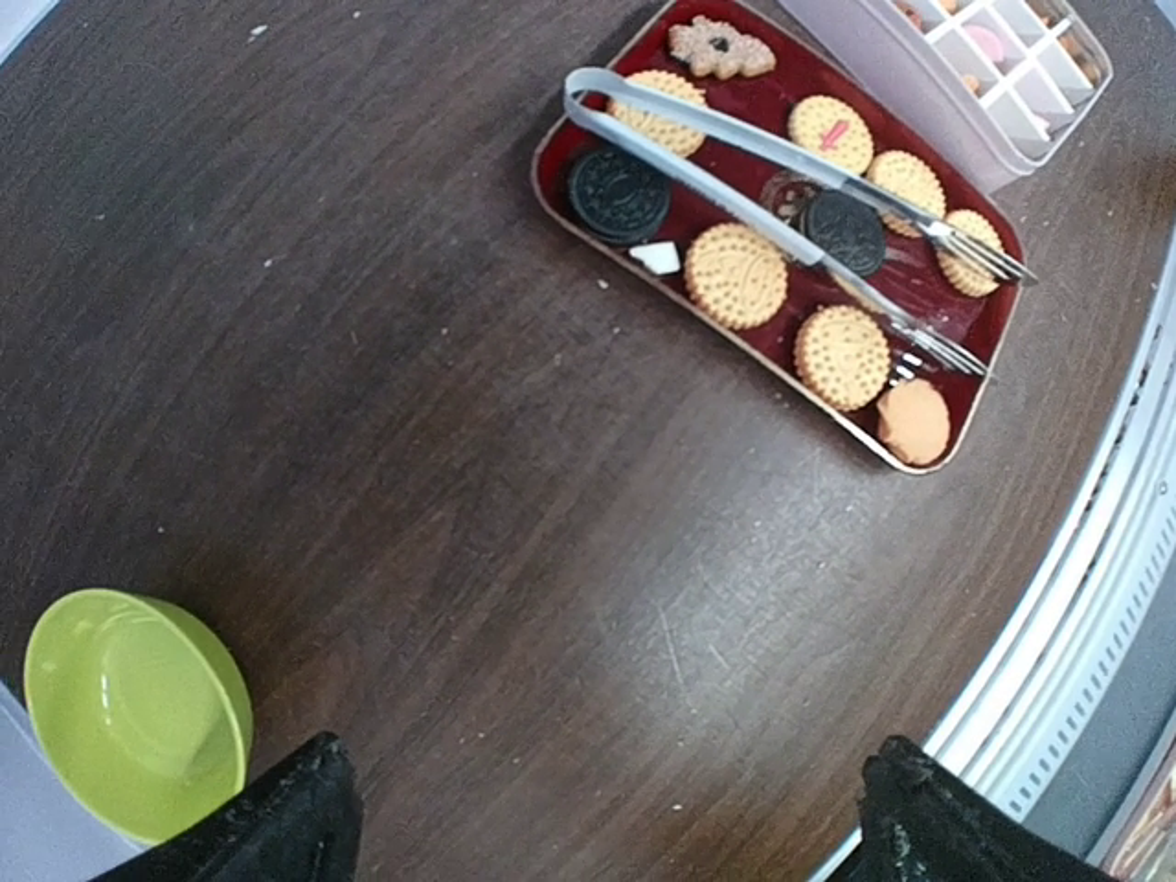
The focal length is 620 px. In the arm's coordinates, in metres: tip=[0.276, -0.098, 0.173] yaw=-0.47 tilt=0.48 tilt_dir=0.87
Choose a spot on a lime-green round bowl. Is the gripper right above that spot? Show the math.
Lime-green round bowl: at (136, 697)
Going straight down, the gripper lands at: (563, 598)
Offset right in the picture ≈ -0.200 m
Offset up in the picture ≈ -0.054 m
Picture right, in the arm's axes = (cos(yaw), sin(yaw)) = (cos(-0.47), sin(-0.47)) = (0.892, -0.453)
Picture up, in the arm's axes = (-sin(yaw), cos(yaw)) = (0.453, 0.892)
Move = offset right * picture right + offset up * picture up = -0.200 * (0.892, -0.453) + (-0.054) * (0.453, 0.892) = (-0.203, 0.042) m
New position = tip + move = (0.276, -0.098) + (-0.203, 0.042) = (0.073, -0.056) m
Length of the move = sqrt((-0.203)^2 + 0.042^2) = 0.207 m
Lined up (within 0.02 m)? 0.207 >= 0.02, so no
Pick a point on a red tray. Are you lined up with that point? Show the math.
Red tray: at (912, 280)
Going straight down, the gripper lands at: (563, 598)
Offset right in the picture ≈ 0.175 m
Offset up in the picture ≈ 0.154 m
Picture right, in the arm's axes = (cos(yaw), sin(yaw)) = (cos(-0.47), sin(-0.47)) = (0.892, -0.453)
Picture up, in the arm's axes = (-sin(yaw), cos(yaw)) = (0.453, 0.892)
Move = offset right * picture right + offset up * picture up = 0.175 * (0.892, -0.453) + 0.154 * (0.453, 0.892) = (0.226, 0.058) m
New position = tip + move = (0.276, -0.098) + (0.226, 0.058) = (0.502, -0.040) m
Length of the move = sqrt(0.226^2 + 0.058^2) = 0.233 m
Lined up (within 0.02 m)? 0.233 >= 0.02, so no
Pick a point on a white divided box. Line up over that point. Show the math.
White divided box: at (995, 78)
Going straight down, the gripper lands at: (563, 598)
Offset right in the picture ≈ 0.225 m
Offset up in the picture ≈ 0.269 m
Picture right, in the arm's axes = (cos(yaw), sin(yaw)) = (cos(-0.47), sin(-0.47)) = (0.892, -0.453)
Picture up, in the arm's axes = (-sin(yaw), cos(yaw)) = (0.453, 0.892)
Move = offset right * picture right + offset up * picture up = 0.225 * (0.892, -0.453) + 0.269 * (0.453, 0.892) = (0.323, 0.138) m
New position = tip + move = (0.276, -0.098) + (0.323, 0.138) = (0.599, 0.040) m
Length of the move = sqrt(0.323^2 + 0.138^2) = 0.351 m
Lined up already (within 0.02 m)? 0.351 >= 0.02, so no
